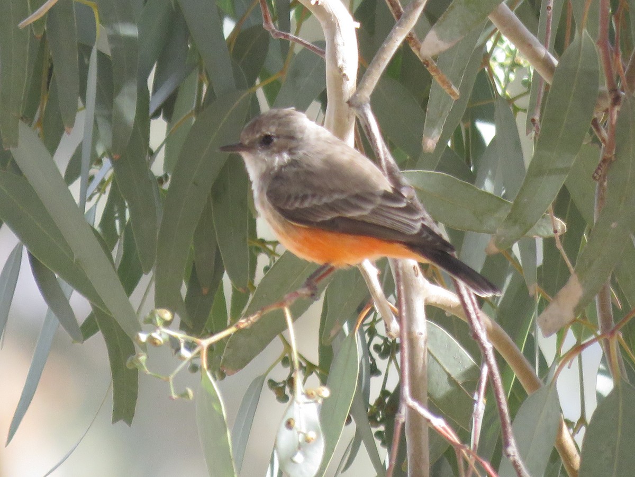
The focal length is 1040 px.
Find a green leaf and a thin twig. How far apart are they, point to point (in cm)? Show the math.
Green leaf: at (192, 191), depth ≈ 47.3 cm
Thin twig: at (559, 241), depth ≈ 39.1 cm
Gap in the image plane ≈ 15.0 cm
Depth gap = 47.3 − 39.1 = 8.2 cm
Total distance = √(gap in the image plane² + depth gap²) = √(15.0² + 8.2²) = 17.1 cm
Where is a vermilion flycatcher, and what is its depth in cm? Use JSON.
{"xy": [336, 200], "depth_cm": 47.1}
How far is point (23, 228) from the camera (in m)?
0.460
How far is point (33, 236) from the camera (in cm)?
46.0
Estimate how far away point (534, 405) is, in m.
0.418
